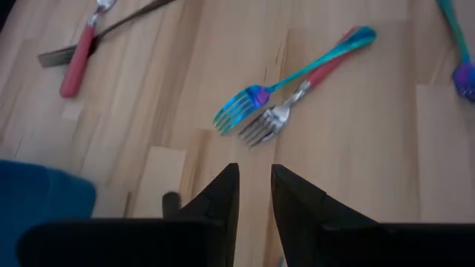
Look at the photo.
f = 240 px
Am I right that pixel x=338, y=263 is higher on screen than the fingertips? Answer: Nope.
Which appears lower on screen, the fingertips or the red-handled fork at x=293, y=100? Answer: In the picture, the fingertips appear lower than the red-handled fork at x=293, y=100.
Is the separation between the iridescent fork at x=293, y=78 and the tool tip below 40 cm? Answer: yep
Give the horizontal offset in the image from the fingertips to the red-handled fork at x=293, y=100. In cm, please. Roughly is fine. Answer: Something like 5 cm right.
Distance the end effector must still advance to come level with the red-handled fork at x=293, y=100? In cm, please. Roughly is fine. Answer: The red-handled fork at x=293, y=100: 16 cm.
